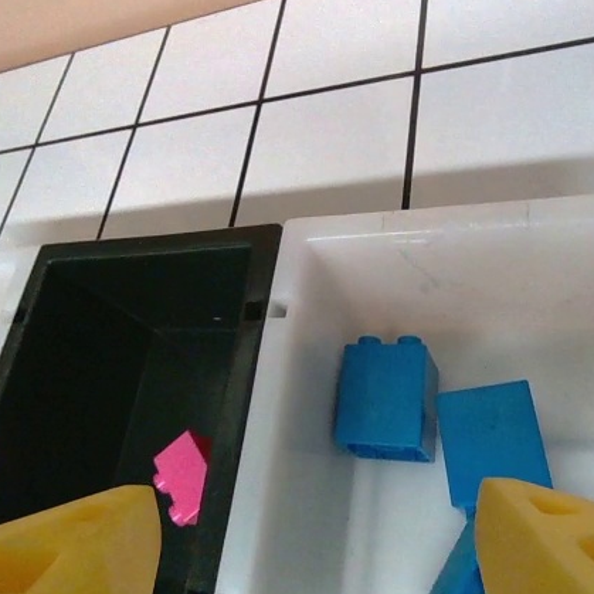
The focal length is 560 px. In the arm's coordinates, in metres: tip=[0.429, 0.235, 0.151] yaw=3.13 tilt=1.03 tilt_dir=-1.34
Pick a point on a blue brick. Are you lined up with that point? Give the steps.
Blue brick: at (489, 424)
Where the gripper would land if it went straight down: (438, 565)
Gap right in the image ≈ 0.024 m
Gap up in the image ≈ 0.042 m
Image right, in the arm's axes = (cos(yaw), sin(yaw)) = (cos(3.13), sin(3.13)) = (-1.000, 0.012)
Image up, in the arm's axes = (-sin(yaw), cos(yaw)) = (-0.012, -1.000)
Move = gap right × image right + gap up × image up = 0.024 × (-1.000, 0.012) + 0.042 × (-0.012, -1.000) = (-0.025, -0.042) m
New position = tip + move = (0.429, 0.235) + (-0.025, -0.042) = (0.404, 0.193) m
Distance to move = √((-0.025)² + (-0.042)²) = 0.049 m
Lined up (within 0.02 m)? 0.049 ≥ 0.02, so no
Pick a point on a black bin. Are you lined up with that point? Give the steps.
Black bin: at (129, 350)
Where the gripper would land if it went straight down: (438, 565)
Gap right in the image ≈ -0.142 m
Gap up in the image ≈ 0.105 m
Image right, in the arm's axes = (cos(yaw), sin(yaw)) = (cos(3.13), sin(3.13)) = (-1.000, 0.012)
Image up, in the arm's axes = (-sin(yaw), cos(yaw)) = (-0.012, -1.000)
Move = gap right × image right + gap up × image up = -0.142 × (-1.000, 0.012) + 0.105 × (-0.012, -1.000) = (0.141, -0.107) m
New position = tip + move = (0.429, 0.235) + (0.141, -0.107) = (0.570, 0.128) m
Distance to move = √(0.141² + (-0.107)²) = 0.177 m
Lined up (within 0.02 m)? 0.177 ≥ 0.02, so no
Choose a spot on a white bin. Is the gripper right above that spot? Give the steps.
White bin: at (574, 297)
Where the gripper would land if it went straight down: (438, 565)
Gap right in the image ≈ 0.059 m
Gap up in the image ≈ 0.083 m
Image right, in the arm's axes = (cos(yaw), sin(yaw)) = (cos(3.13), sin(3.13)) = (-1.000, 0.012)
Image up, in the arm's axes = (-sin(yaw), cos(yaw)) = (-0.012, -1.000)
Move = gap right × image right + gap up × image up = 0.059 × (-1.000, 0.012) + 0.083 × (-0.012, -1.000) = (-0.060, -0.082) m
New position = tip + move = (0.429, 0.235) + (-0.060, -0.082) = (0.369, 0.153) m
Distance to move = √((-0.060)² + (-0.082)²) = 0.102 m
Lined up (within 0.02 m)? 0.102 ≥ 0.02, so no
